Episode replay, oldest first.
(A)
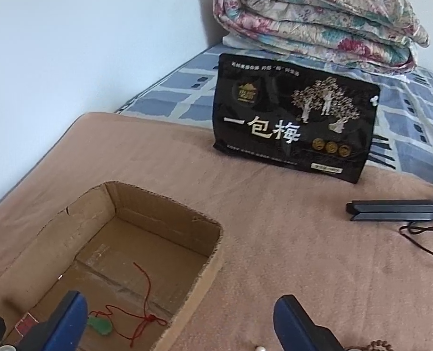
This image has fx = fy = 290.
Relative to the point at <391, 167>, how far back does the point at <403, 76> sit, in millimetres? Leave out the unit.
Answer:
396
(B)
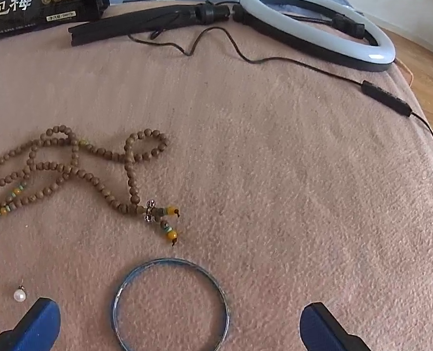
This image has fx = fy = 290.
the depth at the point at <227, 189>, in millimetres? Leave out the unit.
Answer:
207
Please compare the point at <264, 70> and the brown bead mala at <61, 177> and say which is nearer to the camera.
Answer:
brown bead mala at <61, 177>
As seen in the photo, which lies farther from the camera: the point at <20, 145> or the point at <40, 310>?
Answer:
point at <20, 145>
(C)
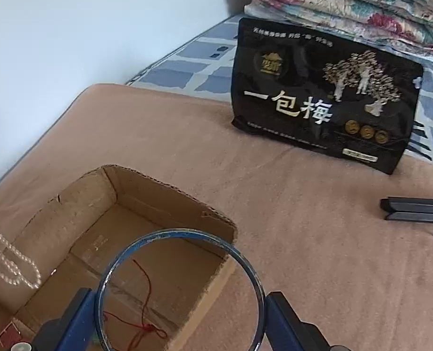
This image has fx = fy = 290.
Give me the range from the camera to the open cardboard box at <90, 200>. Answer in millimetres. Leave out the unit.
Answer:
284
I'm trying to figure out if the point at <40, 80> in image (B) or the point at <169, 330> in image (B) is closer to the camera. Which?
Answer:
point at <169, 330> in image (B)
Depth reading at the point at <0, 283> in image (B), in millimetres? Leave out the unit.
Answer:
149
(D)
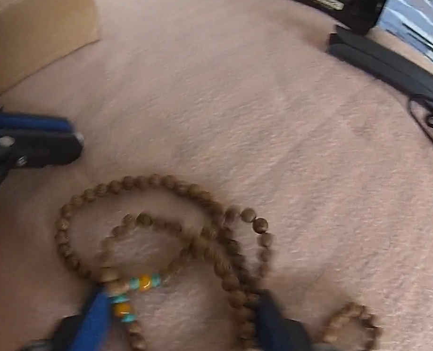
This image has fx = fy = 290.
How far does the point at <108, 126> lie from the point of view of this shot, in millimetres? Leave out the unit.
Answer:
152
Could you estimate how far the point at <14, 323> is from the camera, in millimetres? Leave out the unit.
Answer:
92
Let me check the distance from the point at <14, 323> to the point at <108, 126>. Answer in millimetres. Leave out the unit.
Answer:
114
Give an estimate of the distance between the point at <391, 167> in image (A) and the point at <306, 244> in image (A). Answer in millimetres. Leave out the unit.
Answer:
276
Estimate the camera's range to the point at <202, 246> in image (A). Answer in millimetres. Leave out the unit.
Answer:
302
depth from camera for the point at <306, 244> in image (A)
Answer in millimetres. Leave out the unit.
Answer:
326
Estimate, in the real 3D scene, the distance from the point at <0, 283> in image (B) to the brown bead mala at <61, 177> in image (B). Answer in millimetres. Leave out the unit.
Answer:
93
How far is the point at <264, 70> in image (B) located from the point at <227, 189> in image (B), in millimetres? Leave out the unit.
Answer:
163
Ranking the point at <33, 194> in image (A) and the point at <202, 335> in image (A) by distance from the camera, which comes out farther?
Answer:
point at <33, 194> in image (A)
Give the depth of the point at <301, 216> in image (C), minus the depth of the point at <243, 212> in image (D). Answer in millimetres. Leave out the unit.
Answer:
171
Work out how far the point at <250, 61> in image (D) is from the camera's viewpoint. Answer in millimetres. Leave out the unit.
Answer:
194
